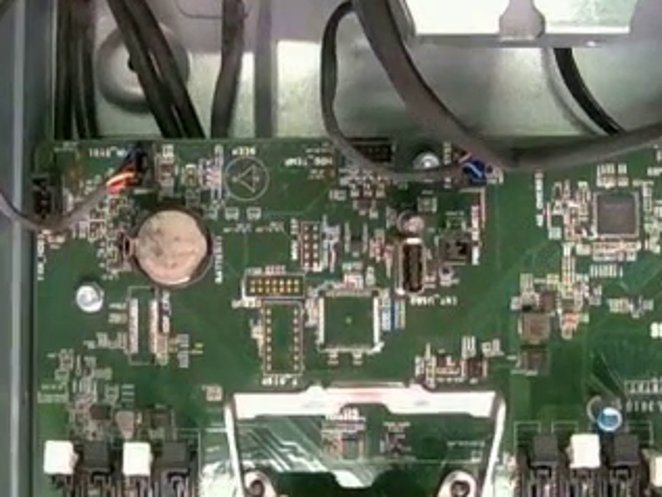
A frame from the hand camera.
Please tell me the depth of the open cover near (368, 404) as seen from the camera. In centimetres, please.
23.1 centimetres or so.
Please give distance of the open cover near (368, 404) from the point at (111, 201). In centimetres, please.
Looks like 9.1 centimetres.
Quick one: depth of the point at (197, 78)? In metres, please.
Depth: 0.246 metres.
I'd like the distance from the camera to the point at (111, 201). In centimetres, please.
I'd estimate 23.0 centimetres.
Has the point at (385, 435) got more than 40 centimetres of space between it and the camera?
no
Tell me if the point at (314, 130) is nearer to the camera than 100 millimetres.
no
